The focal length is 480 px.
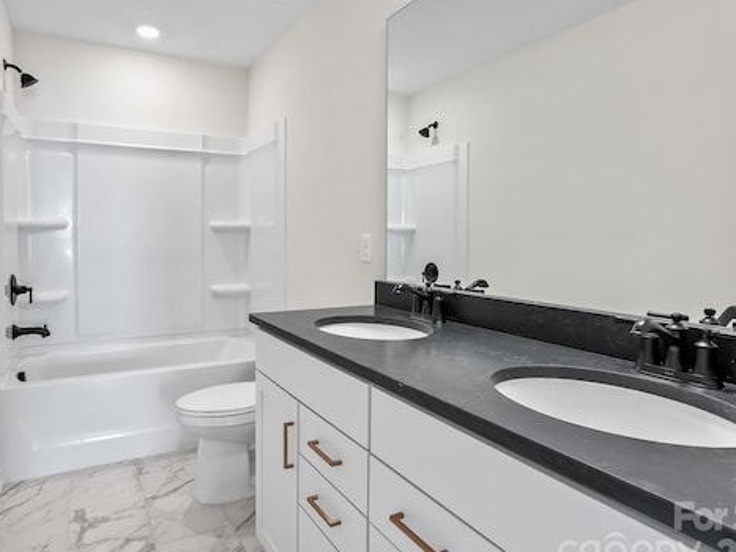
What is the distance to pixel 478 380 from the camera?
97 centimetres

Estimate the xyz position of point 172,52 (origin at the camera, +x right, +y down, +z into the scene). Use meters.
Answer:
(-1.35, -1.53, 3.16)

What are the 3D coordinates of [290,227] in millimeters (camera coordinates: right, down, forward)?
(-469, -292, 2850)

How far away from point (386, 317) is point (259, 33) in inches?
83.8

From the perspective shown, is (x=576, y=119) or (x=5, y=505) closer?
(x=576, y=119)

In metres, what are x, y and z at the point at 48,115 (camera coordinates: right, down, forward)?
(-2.04, -1.02, 2.88)

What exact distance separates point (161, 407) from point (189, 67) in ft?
7.65

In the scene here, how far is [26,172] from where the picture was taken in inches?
111

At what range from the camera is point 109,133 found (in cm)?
303

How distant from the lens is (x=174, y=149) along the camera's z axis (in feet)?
10.7

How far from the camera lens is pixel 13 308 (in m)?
2.61

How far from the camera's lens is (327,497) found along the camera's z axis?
125cm

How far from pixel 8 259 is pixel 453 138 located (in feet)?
7.66

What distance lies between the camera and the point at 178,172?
3357 millimetres

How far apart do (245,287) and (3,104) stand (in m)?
1.84

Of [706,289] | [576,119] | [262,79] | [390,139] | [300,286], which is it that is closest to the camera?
[706,289]

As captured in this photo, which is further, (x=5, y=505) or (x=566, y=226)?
(x=5, y=505)

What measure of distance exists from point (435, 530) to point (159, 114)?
325 centimetres

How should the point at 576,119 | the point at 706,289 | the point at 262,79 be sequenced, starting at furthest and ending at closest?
the point at 262,79 > the point at 576,119 > the point at 706,289

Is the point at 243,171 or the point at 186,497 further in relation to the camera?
the point at 243,171

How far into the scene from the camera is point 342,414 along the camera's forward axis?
116 centimetres

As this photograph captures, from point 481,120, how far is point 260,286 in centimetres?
212

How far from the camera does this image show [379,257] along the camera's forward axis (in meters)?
2.11
